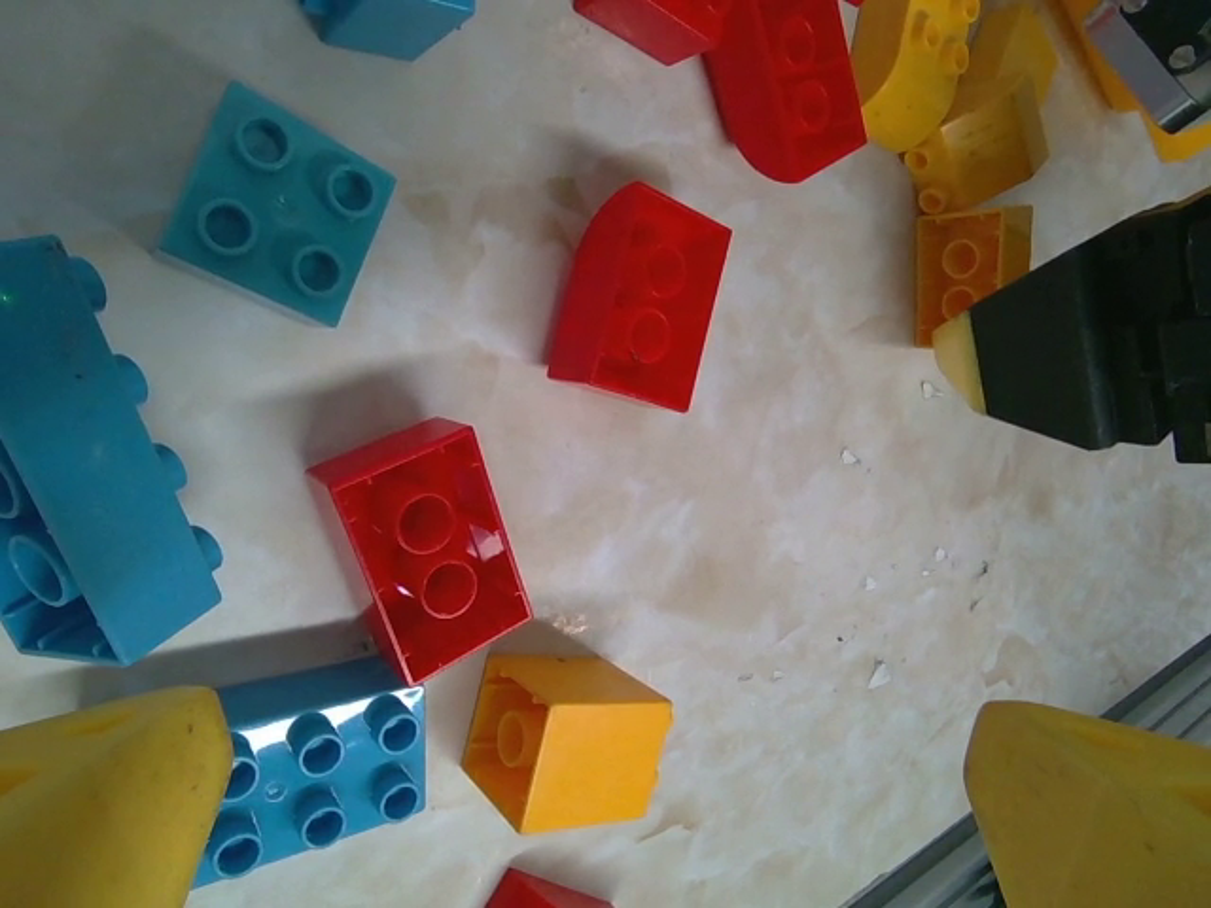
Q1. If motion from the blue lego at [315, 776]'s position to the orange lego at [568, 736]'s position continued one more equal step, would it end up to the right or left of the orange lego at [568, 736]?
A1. Right

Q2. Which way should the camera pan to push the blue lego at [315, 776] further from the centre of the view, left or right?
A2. Right

